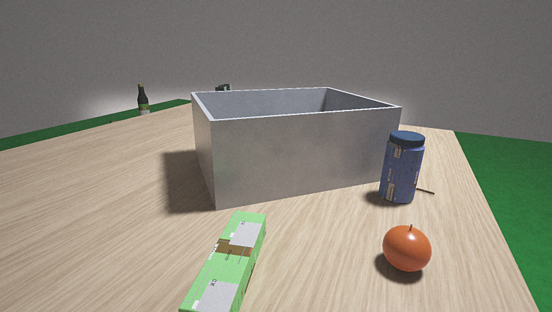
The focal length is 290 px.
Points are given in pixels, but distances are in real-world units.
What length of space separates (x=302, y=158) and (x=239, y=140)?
0.13m

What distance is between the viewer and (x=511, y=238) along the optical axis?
194.5cm

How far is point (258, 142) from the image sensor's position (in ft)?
1.67

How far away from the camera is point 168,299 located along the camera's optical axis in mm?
343

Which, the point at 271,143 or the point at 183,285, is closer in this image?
the point at 183,285

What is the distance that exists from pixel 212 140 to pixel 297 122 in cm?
15.7

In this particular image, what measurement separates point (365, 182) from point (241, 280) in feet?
1.31

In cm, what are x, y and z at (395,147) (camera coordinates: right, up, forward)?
(22.1, 1.6, 52.8)

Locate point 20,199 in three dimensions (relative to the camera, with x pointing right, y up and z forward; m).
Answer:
(-0.490, -0.084, 0.548)

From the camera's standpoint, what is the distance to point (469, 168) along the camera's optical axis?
2.406 feet

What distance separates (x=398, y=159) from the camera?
53.0cm

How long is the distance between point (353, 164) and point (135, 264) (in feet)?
1.43

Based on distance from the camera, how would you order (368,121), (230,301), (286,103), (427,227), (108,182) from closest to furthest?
(230,301)
(427,227)
(368,121)
(108,182)
(286,103)

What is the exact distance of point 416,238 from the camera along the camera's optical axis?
374 mm

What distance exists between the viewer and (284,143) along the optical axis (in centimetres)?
52.8

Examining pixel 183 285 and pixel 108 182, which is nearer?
pixel 183 285

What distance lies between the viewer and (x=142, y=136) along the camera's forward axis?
921mm
